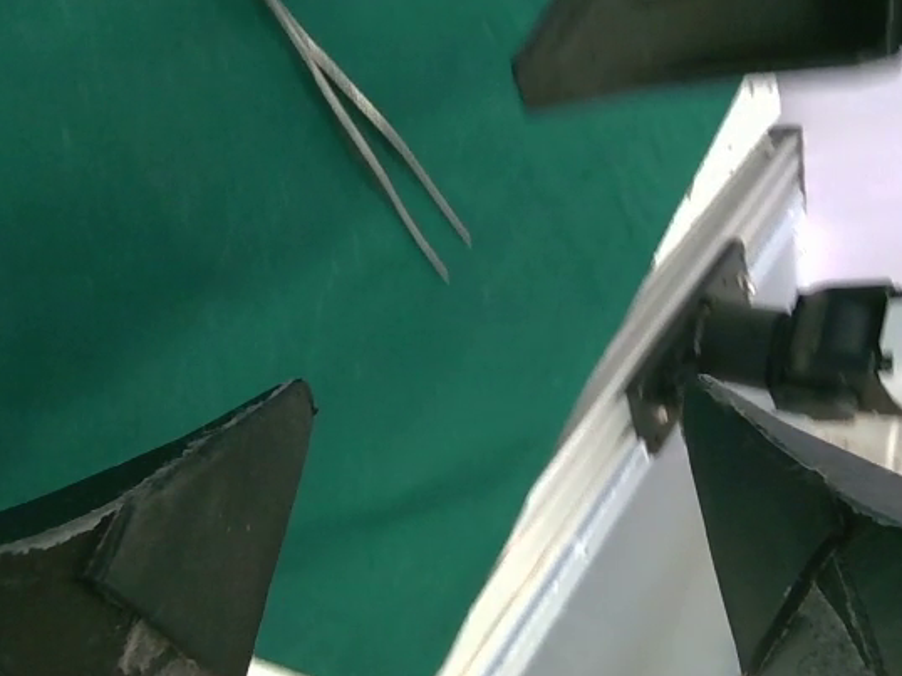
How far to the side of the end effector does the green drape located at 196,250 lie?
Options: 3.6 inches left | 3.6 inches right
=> 3.6 inches left
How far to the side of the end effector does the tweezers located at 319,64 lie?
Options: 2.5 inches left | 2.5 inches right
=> 2.5 inches left
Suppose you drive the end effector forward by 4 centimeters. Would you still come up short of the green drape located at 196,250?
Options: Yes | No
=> Yes
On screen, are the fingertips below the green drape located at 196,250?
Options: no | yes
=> yes
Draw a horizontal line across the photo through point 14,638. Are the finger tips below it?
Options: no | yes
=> no
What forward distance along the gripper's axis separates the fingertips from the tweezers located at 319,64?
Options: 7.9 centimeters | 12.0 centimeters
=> 12.0 centimeters
